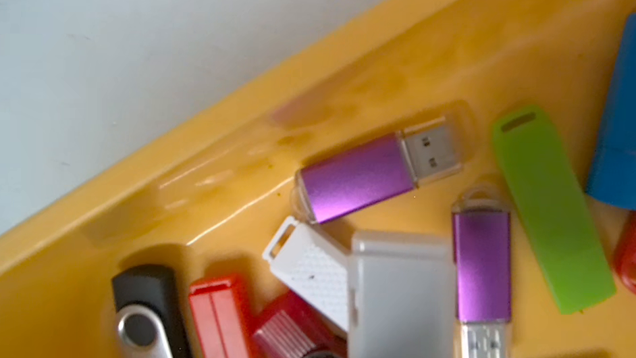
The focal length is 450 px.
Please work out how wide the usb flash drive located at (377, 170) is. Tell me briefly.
Edge to edge, the usb flash drive located at (377, 170) spans 0.016 m.

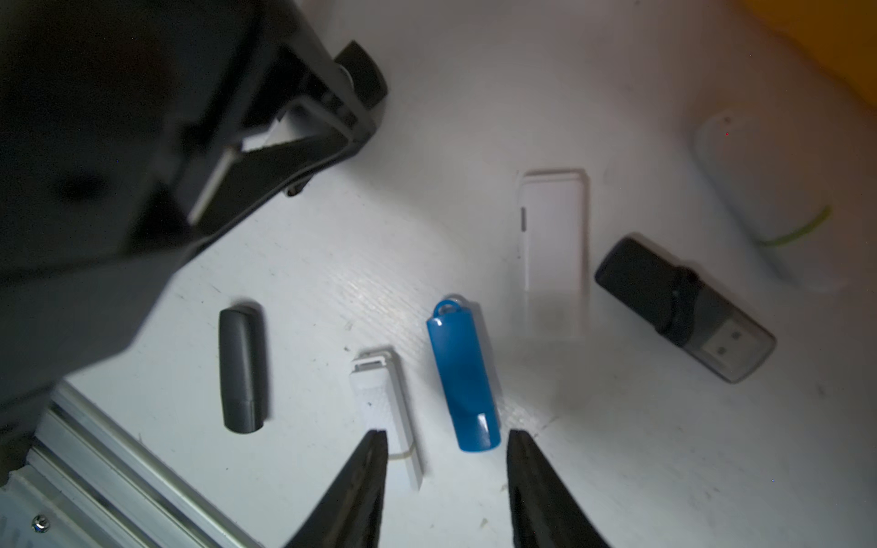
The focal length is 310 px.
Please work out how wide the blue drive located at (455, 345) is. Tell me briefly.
Edge to edge, the blue drive located at (455, 345) spans 0.017 m.

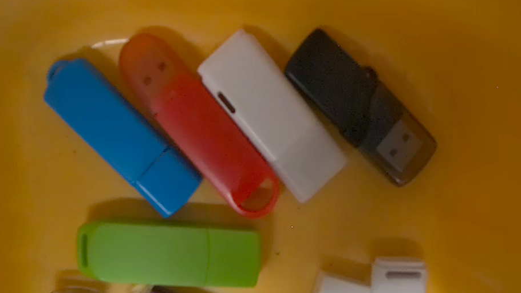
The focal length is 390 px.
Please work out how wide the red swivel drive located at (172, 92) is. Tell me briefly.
Edge to edge, the red swivel drive located at (172, 92) spans 0.017 m.

